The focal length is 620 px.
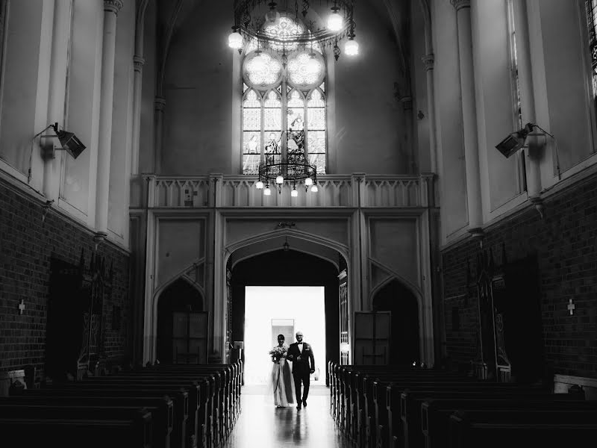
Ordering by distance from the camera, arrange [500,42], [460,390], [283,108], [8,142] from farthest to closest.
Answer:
[283,108] → [500,42] → [8,142] → [460,390]

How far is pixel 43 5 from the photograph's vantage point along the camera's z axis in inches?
390

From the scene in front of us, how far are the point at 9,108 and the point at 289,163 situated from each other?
5.71 metres

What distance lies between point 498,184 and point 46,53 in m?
8.30

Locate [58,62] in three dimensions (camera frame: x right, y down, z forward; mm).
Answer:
(-4064, -2737, 10479)

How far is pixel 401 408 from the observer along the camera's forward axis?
6271mm

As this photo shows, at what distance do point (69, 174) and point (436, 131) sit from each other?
8879 millimetres

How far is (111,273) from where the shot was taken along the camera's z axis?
43.0 ft

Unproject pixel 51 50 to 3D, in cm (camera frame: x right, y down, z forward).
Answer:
(-415, -292, 1041)

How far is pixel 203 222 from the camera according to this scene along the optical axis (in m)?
15.8

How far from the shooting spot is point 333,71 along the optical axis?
1865 cm

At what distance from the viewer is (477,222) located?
12.3 meters

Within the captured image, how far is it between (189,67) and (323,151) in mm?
4688

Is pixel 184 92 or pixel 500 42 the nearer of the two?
pixel 500 42

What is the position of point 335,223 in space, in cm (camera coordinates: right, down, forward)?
(94, -1, 1588)

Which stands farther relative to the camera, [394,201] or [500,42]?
[394,201]

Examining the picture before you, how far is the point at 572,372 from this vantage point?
27.9 feet

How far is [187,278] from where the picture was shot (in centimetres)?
1552

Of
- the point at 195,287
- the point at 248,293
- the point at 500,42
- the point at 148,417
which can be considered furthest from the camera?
the point at 248,293

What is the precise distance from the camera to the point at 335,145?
17993 millimetres

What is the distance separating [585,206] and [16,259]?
302 inches

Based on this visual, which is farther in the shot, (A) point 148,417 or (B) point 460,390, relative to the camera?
(B) point 460,390

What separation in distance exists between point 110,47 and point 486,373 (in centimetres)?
1011
